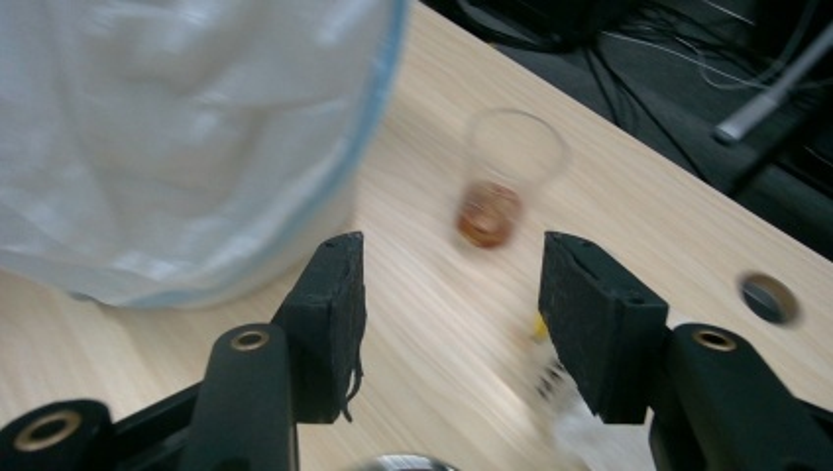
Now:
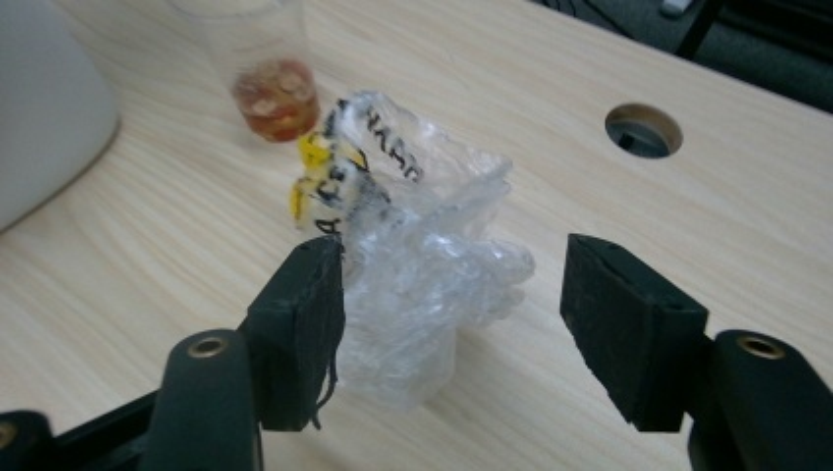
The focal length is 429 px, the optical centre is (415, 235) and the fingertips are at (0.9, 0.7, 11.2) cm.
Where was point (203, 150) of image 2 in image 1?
[420, 240]
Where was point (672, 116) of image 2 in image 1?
[791, 290]
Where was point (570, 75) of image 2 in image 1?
[707, 235]
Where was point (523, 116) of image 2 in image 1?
[671, 265]
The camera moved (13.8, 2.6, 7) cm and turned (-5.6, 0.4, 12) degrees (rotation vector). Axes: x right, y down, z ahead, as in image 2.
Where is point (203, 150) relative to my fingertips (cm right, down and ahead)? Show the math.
Match in image 1: (420, 240)
Lens distortion: small
Corrected for the turn = (420, 240) rotated by (5.6, -0.4, -12) degrees = (414, 197)
Parallax in x = 414 - 203 = 211 px
Pixels from centre = 414 - 415 = -1 px
Depth = (focal length * move right - pixels from centre * move ahead) / parallax = (429 * 13.8 - (-1) * 7) / 211 = (5920.2 - (-7)) / 211 = 5927.2 / 211 = 28.1 cm
Right of the camera = (x - centre x) * depth / focal length = (203 - 415) * 28.1 / 429 = -13.9 cm
Down from the camera = (y - centre y) * depth / focal length = (150 - 235) * 28.1 / 429 = -5.6 cm
Offset = (right, down, depth) - fingertips = (-13.9, -5.6, 28.1) - (0.9, 0.7, 11.2) = (-14.8, -6.3, 16.9) cm
Between the fingers? no
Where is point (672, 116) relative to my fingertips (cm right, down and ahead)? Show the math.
Match in image 1: (791, 290)
Lens distortion: small
Corrected for the turn = (791, 290) rotated by (5.6, -0.4, -12) degrees = (785, 169)
Parallax in x = 785 - 672 = 113 px
Pixels from centre = 785 - 415 = 370 px
Depth = (focal length * move right - pixels from centre * move ahead) / parallax = (429 * 13.8 - 370 * 7) / 113 = (5920.2 - 2590) / 113 = 3330.2 / 113 = 29.5 cm
Right of the camera: about 17.9 cm
Down from the camera: about -8.2 cm
Offset = (right, down, depth) - fingertips = (17.9, -8.2, 29.5) - (0.9, 0.7, 11.2) = (17.0, -8.9, 18.3) cm
Between the fingers? no
